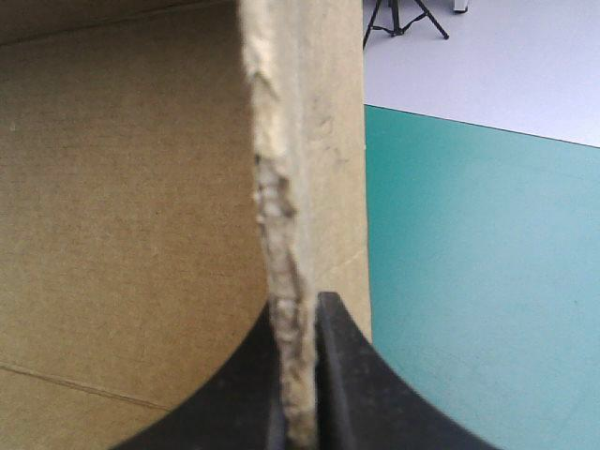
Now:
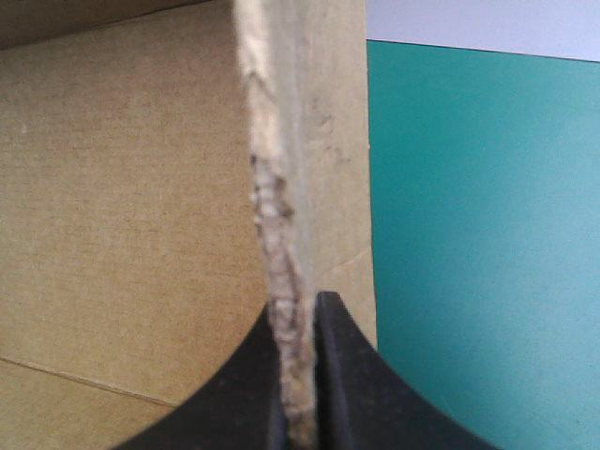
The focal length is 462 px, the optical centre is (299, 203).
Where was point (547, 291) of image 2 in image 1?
[458, 278]
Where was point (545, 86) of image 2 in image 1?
[455, 143]
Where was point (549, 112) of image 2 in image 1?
[458, 160]
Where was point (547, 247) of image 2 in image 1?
[457, 249]
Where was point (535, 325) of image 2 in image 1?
[451, 301]
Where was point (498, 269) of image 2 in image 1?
[425, 264]
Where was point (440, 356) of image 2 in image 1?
[385, 325]
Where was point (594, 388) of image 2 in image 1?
[490, 340]
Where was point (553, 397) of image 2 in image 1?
[463, 347]
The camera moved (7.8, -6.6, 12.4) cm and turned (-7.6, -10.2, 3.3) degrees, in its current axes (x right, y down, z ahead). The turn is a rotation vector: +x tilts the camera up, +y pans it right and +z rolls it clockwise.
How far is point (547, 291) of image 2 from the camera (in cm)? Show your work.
Same point in image 1: (458, 278)
Lens distortion: small
With the camera's turn undone = (458, 278) rotated by (7.6, 10.2, -3.3) degrees = (557, 207)
Shift in y = 207 - 291 = -84 px
Pixels from centre = 207 - 203 = 4 px
Depth = (focal length × move down - pixels from centre × move ahead) / shift = (462 × (-6.6) - 4 × 12.4) / (-84) = (-3049.2 - 49.6) / (-84) = -3098.8 / (-84) = 36.9 cm
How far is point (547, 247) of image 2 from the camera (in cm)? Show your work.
Same point in image 1: (457, 249)
Lens distortion: small
With the camera's turn undone = (457, 249) rotated by (7.6, 10.2, -3.3) degrees = (556, 176)
Shift in y = 176 - 247 = -71 px
Pixels from centre = 176 - 203 = -27 px
Depth = (focal length × move down - pixels from centre × move ahead) / shift = (462 × (-6.6) - (-27) × 12.4) / (-71) = (-3049.2 - (-334.8)) / (-71) = -2714.4 / (-71) = 38.2 cm
